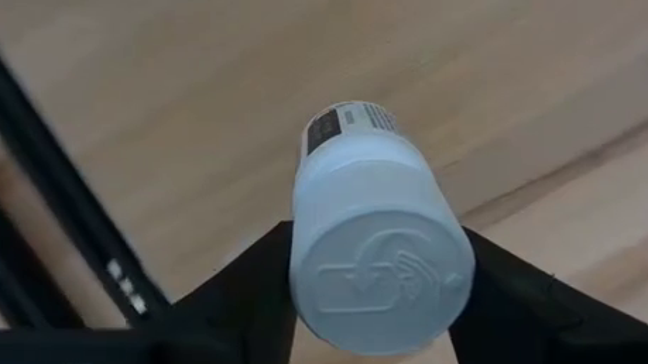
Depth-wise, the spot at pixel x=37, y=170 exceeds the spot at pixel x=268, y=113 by 4cm.
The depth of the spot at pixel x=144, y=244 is 19cm.
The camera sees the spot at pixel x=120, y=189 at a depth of 18cm.
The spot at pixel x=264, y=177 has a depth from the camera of 18cm.
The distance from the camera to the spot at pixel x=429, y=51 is 17cm.
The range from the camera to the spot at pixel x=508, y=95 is 17cm.
